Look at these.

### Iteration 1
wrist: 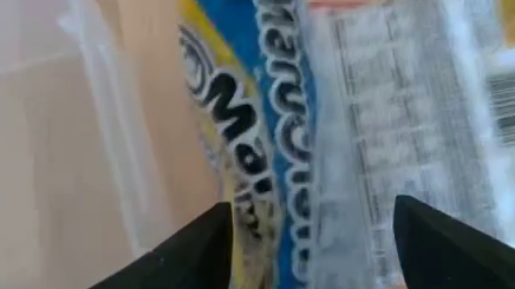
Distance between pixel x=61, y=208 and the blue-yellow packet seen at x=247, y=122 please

109 mm.

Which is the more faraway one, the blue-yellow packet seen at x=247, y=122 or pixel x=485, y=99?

Pixel x=485, y=99.

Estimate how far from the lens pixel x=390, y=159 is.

142 mm.


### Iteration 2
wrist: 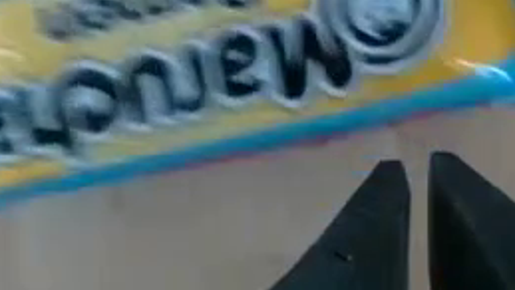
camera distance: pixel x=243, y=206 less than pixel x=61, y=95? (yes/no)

No.

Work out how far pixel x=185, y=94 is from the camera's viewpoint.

106 mm.

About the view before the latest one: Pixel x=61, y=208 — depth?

171 mm.

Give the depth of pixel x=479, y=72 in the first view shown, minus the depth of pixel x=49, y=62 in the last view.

35 mm.

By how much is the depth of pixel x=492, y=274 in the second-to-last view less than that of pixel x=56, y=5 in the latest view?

43 mm.

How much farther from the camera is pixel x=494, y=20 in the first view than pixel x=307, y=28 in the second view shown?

47 mm.

